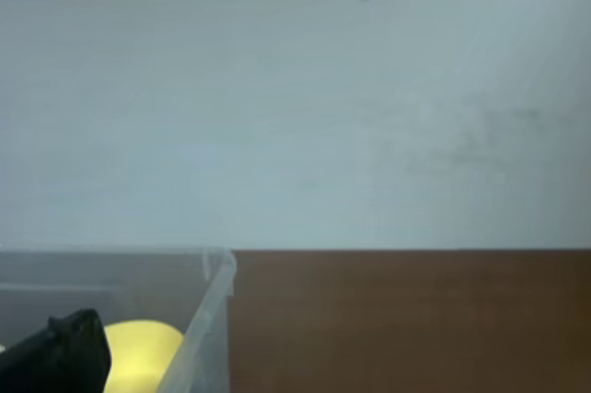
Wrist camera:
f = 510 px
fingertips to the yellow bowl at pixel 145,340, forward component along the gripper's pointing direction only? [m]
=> Approx. 0.258 m.
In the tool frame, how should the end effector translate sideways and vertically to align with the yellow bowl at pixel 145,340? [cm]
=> Shift 18.1 cm to the left and 26.2 cm down.
